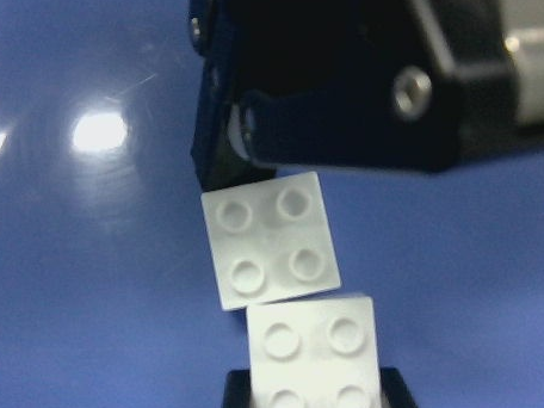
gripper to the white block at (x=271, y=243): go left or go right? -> Left.
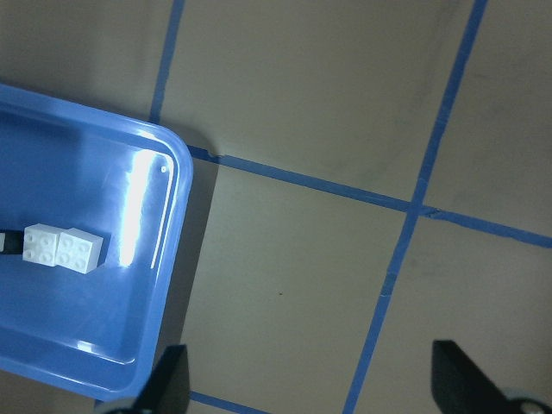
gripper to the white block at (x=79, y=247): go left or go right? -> Left.
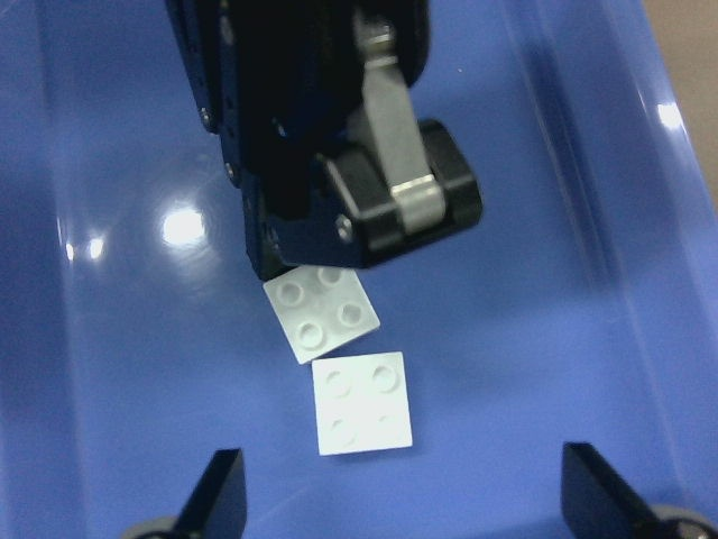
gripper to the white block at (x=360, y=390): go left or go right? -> Left.
